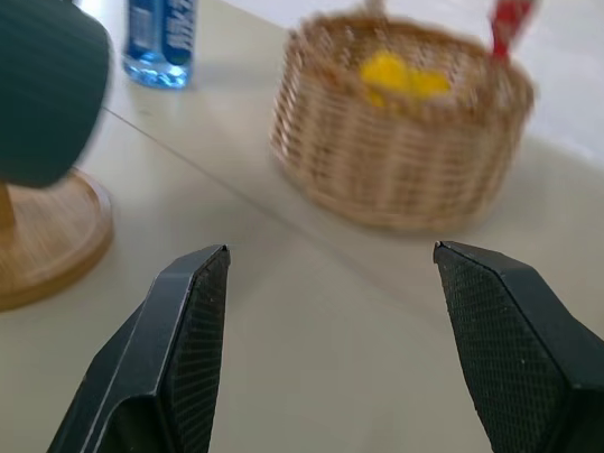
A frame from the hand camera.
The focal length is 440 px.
What distance is pixel 429,89 from the camera at, in centimeters? Number only. 37.7
Find the depth of pixel 186,141. I need it in centimeters. Number only. 39.1
What distance is pixel 361,166 from the camera at, in centimeters? Number only. 30.3
pixel 207,367 vs pixel 84,191, which is further away pixel 84,191
How far is pixel 173,201 from where the picture was taken, in centimeters? Number only. 32.3
Tell me how far it is between pixel 173,201 and pixel 84,191. I need it in centimeters. Number only. 6.0
i need the depth for pixel 160,168
I need it in centimeters. Number only. 35.1
